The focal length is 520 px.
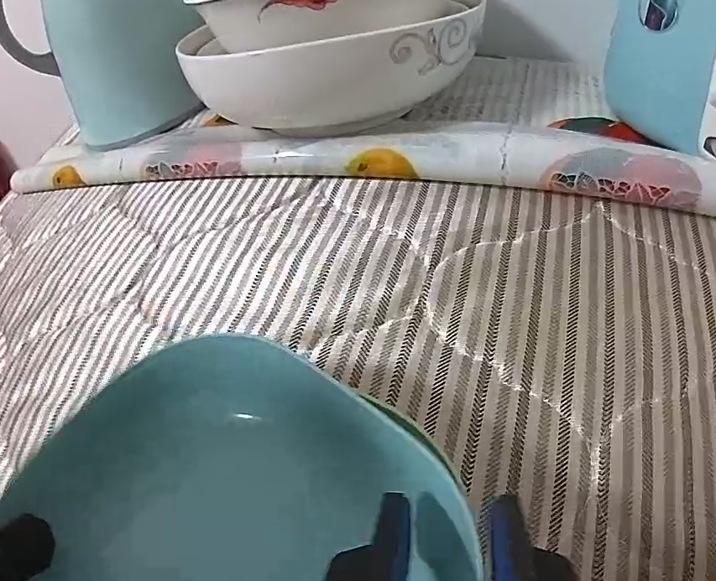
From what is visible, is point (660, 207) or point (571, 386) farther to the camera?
point (660, 207)

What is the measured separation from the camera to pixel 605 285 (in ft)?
0.680

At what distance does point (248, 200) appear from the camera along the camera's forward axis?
29.0 centimetres

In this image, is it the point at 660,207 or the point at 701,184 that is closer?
the point at 701,184

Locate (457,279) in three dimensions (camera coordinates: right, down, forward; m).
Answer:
(0.043, -0.005, 0.221)

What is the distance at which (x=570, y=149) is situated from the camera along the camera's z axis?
234mm

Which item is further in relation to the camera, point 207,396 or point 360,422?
point 207,396

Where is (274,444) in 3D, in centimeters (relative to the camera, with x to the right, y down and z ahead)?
(-2.9, 5.1, 16.9)

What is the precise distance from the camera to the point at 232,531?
0.152 metres

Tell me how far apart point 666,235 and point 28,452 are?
32.7 cm

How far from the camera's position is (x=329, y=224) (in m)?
0.262

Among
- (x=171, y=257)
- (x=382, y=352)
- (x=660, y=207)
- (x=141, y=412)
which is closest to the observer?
(x=141, y=412)

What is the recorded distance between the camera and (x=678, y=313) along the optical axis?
0.190 metres

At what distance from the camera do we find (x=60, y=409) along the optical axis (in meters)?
0.217

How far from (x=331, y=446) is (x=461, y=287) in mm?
94

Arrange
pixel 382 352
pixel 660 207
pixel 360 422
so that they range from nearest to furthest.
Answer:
pixel 360 422
pixel 382 352
pixel 660 207

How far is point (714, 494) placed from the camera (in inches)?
5.38

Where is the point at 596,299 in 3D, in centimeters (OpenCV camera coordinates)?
(10.0, 0.2, 20.3)

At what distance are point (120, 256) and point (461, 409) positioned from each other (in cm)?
21.6

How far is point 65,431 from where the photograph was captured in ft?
0.516

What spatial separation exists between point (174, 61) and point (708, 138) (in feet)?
1.188

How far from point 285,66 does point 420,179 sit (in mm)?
92

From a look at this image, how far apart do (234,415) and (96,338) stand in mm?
114
